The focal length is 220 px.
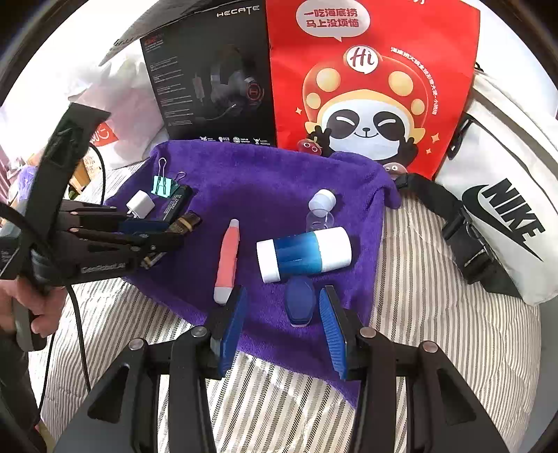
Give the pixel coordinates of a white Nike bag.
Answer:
(505, 209)

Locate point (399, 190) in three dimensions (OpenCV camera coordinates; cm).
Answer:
(15.3, -6.1, 25.1)

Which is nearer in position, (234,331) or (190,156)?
(234,331)

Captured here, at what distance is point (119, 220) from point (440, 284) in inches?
12.96

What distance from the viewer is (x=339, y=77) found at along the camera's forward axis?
0.583 feet

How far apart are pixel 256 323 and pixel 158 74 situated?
36.9 centimetres

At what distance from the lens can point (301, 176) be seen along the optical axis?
249mm

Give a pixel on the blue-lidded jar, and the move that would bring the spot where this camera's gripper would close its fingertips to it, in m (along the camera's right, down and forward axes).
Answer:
[300,303], offset (0.010, 0.010, 0.014)

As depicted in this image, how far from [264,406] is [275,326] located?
0.071 m

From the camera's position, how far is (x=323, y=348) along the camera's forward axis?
151 millimetres

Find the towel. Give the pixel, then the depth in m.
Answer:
(261, 181), 0.261 m

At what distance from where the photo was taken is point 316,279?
0.186 m

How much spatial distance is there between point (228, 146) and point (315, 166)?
0.121 metres

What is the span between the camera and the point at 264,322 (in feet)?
0.550

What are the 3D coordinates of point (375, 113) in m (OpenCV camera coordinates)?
(0.103, -0.138, 0.196)

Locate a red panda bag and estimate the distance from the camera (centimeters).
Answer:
(366, 86), 17.6 centimeters

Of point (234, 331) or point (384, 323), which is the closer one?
point (234, 331)

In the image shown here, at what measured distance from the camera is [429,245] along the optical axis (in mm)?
206

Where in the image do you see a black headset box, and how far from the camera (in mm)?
[209, 79], 224 mm

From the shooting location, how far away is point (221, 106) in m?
0.259

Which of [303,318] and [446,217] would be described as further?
[446,217]

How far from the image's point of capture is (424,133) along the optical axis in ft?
0.633
